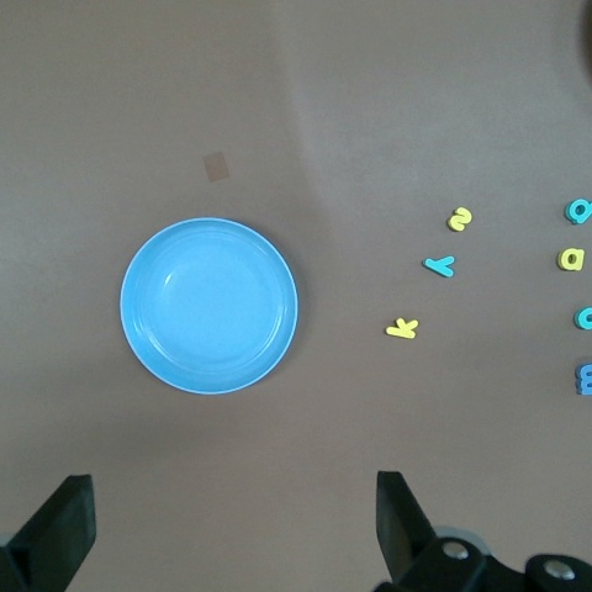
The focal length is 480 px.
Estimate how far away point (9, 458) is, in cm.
57.8
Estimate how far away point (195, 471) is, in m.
0.578
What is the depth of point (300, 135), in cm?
53.4
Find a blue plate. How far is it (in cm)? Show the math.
Position in the image: (207, 289)
Endpoints: (209, 218), (209, 394)
Size in pixels = 394 − 218 = 176 px
True size ≈ 19.8 cm
Depth = focal length × true size ÷ size in pixels = 480 × 19.8 ÷ 176 = 54.0 cm
